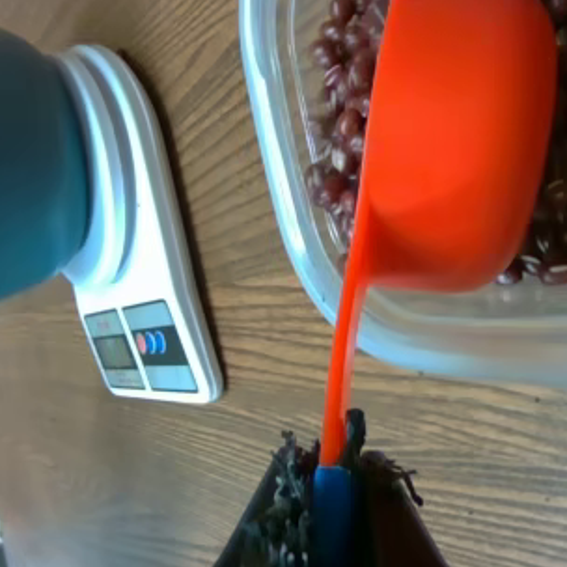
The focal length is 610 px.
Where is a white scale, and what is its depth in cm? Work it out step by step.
Pixel: (127, 271)
Edge pixels: (73, 47), (161, 399)
Size in the image = √((161 - 73)² + (399 - 47)²) = 363 px
Real size ≈ 21.3 cm
Distance from the camera = focal length · real size / size in the image = 610 · 21.3 / 363 = 35.8 cm
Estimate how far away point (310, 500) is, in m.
0.07
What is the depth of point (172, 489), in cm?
42.0
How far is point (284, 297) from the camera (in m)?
0.28
